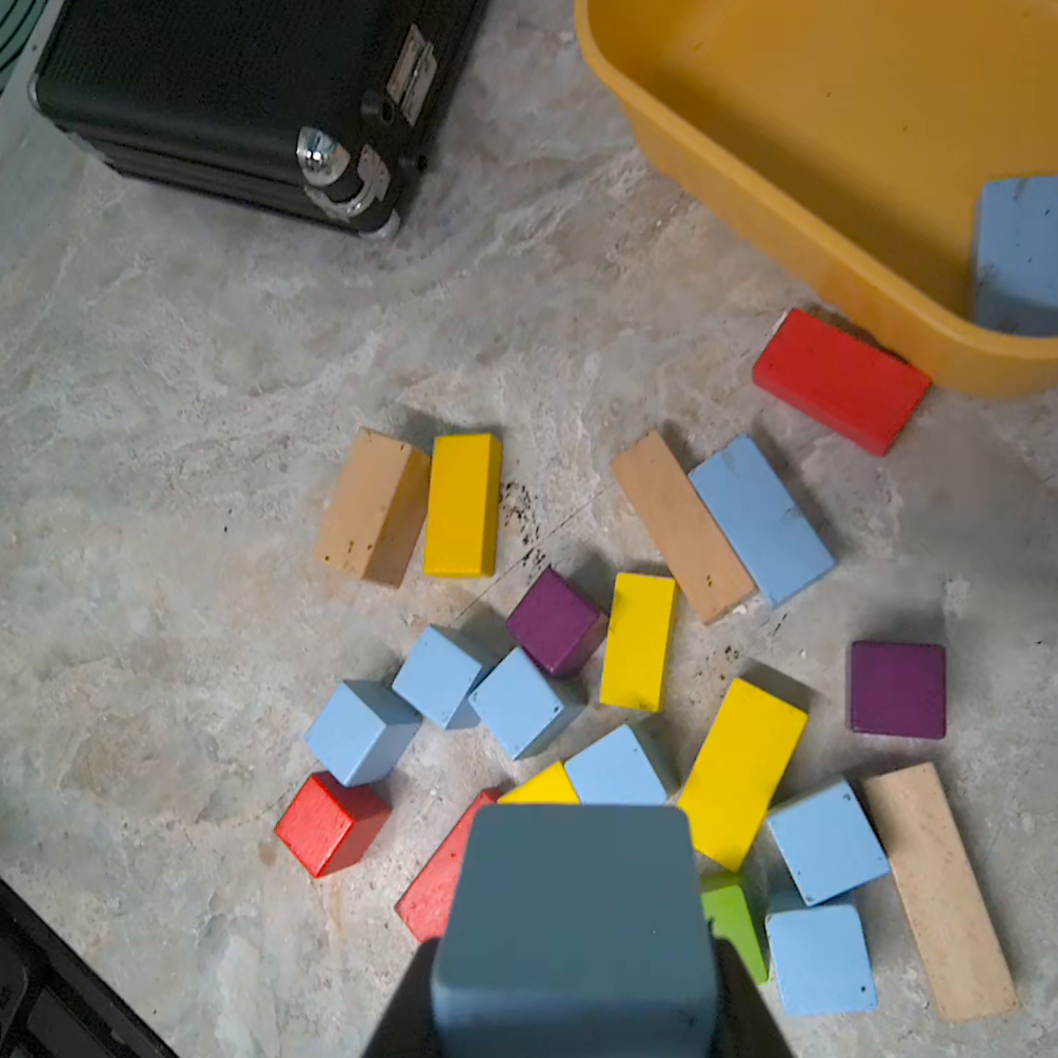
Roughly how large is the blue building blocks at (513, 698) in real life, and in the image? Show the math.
Physical span ≈ 3.4 cm
Edges: (489, 675), (555, 737)
Span in the image = √((555 - 489)² + (737 - 675)²) = 91 px
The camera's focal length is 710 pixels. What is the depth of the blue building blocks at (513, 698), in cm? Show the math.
Distance from the camera = focal length × physical span / span in the image = 710 × 3.4 / 91 = 26.5 cm
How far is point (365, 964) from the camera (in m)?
0.310
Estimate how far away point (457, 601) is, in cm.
32.4
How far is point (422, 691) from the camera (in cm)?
28.9
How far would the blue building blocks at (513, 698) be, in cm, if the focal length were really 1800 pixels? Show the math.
Distance from the camera = focal length × physical span / span in the image = 1800 × 3.4 / 91 = 67.3 cm
